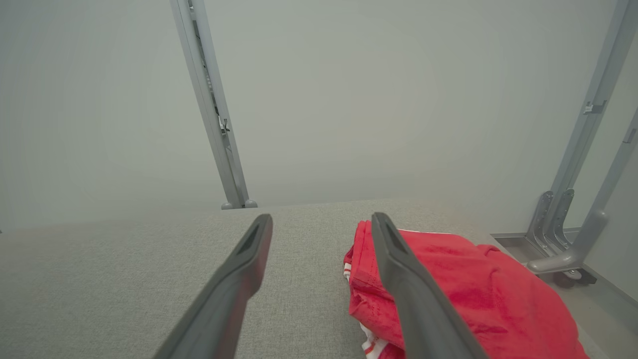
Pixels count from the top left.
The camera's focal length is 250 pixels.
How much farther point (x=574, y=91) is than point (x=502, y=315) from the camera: 43.3 centimeters.
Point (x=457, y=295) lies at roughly 20.7 centimeters from the camera.
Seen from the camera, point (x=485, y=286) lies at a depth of 21.6 centimeters.
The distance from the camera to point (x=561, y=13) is 56.0 centimeters.
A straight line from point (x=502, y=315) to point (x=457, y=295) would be 3.8 centimeters long.
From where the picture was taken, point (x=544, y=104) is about 65.3 centimeters away.
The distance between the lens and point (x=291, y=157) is 74.7 centimeters.
